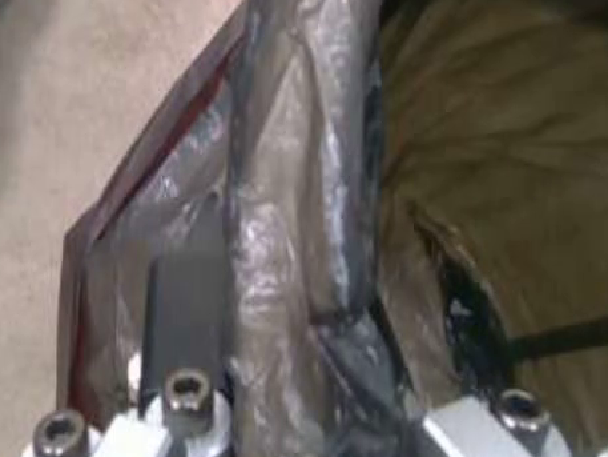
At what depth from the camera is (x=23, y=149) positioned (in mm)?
652

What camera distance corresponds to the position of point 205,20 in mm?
873

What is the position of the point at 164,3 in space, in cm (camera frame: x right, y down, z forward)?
(-19.2, -23.0, 87.3)

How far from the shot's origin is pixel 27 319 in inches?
21.45

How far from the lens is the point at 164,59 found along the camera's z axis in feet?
2.622

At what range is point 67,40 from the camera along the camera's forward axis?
77.5cm

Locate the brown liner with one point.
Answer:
[298, 168]

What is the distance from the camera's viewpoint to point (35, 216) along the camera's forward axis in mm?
609

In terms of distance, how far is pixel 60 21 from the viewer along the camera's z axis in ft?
2.601

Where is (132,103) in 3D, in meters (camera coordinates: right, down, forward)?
(-0.200, -0.108, 0.738)

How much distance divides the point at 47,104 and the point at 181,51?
0.191 meters

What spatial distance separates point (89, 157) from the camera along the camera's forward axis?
0.672 meters
